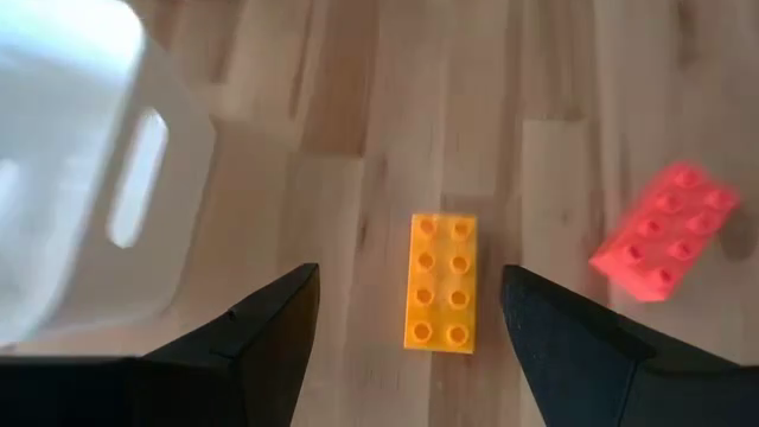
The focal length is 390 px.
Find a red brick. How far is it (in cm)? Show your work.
Location: (664, 231)
Endpoints: (622, 287), (707, 174)
Size in pixels = √((707 − 622)² + (287 − 174)²) = 141 px
Physical size ≈ 6.6 cm
Distance = focal length × physical size / size in pixels = 390 × 6.6 / 141 = 18.3 cm
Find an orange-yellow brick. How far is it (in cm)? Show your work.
Location: (441, 282)
Endpoints: (439, 351), (447, 214)
Size in pixels = √((447 − 439)² + (351 − 214)²) = 137 px
Physical size ≈ 6.3 cm
Distance = focal length × physical size / size in pixels = 390 × 6.3 / 137 = 17.9 cm
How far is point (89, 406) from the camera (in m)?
0.04
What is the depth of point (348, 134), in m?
0.22
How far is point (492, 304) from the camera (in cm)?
19.1
